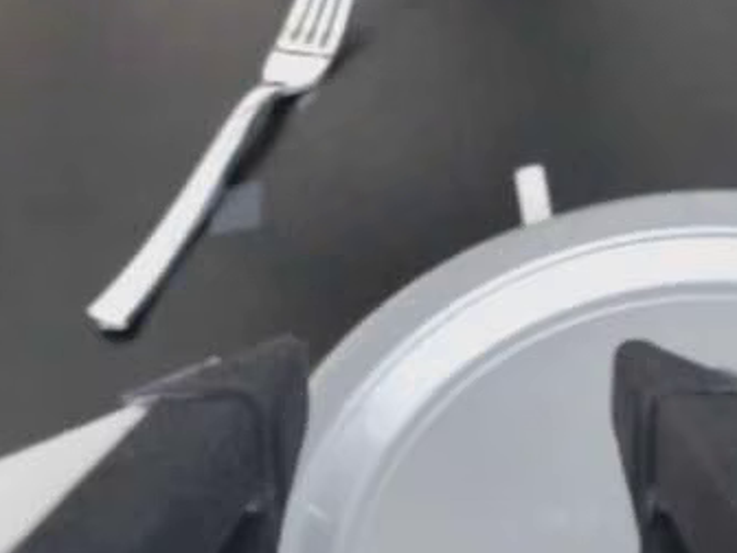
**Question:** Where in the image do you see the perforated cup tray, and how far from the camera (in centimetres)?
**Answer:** I'd need a view that shows the perforated cup tray, and this one doesn't.

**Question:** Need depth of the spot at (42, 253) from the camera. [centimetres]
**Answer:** 52.5 centimetres

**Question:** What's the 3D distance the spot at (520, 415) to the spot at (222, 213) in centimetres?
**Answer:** 14.9 centimetres

